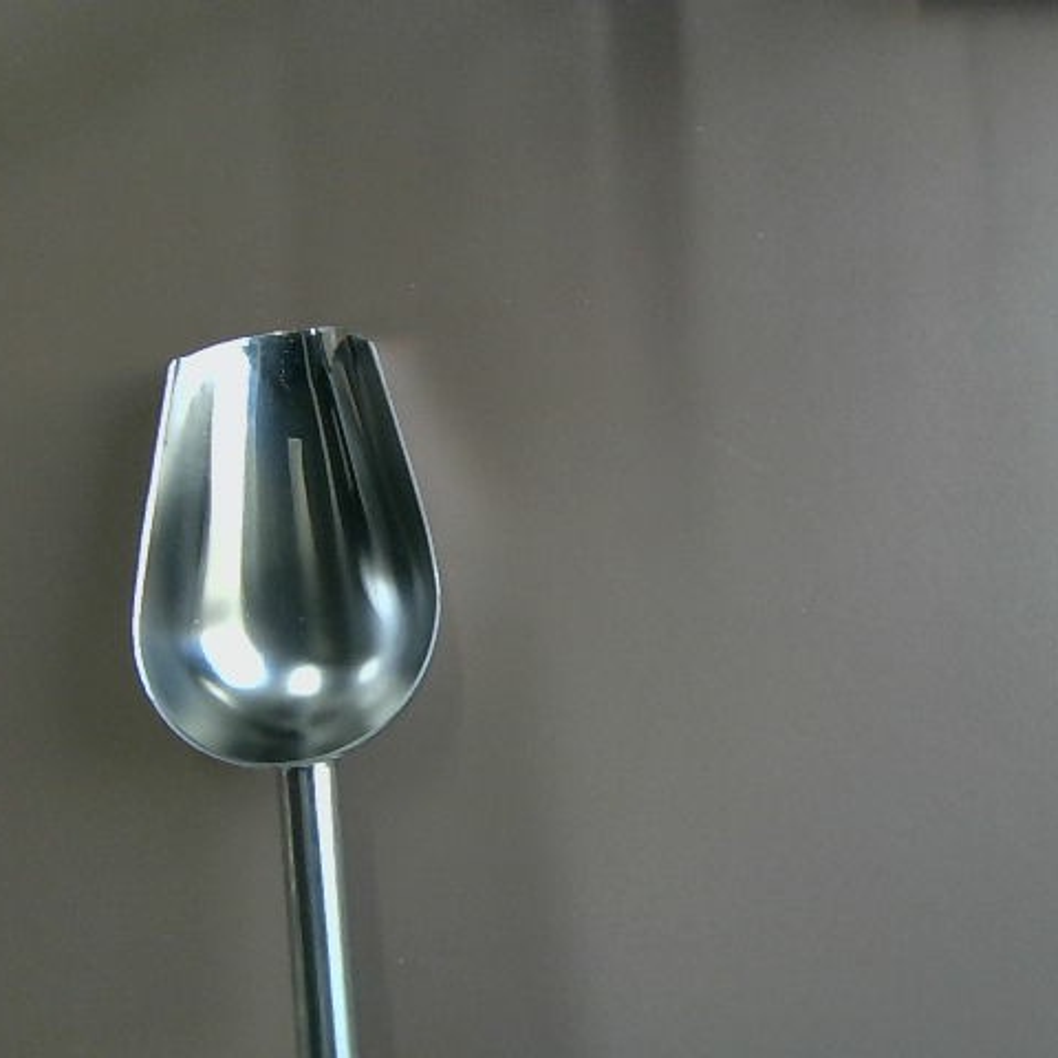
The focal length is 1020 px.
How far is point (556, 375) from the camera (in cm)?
35.6
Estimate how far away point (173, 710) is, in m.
0.32
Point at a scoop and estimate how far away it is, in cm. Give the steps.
Position in the image: (287, 600)
Edge pixels: (139, 671), (404, 702)
Span in the image = sqrt((404 - 139)^2 + (702 - 671)^2) = 267 px
Actual span ≈ 8.2 cm
Distance = focal length * actual span / span in the image = 1020 * 8.2 / 267 = 31.3 cm
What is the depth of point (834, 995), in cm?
35.3
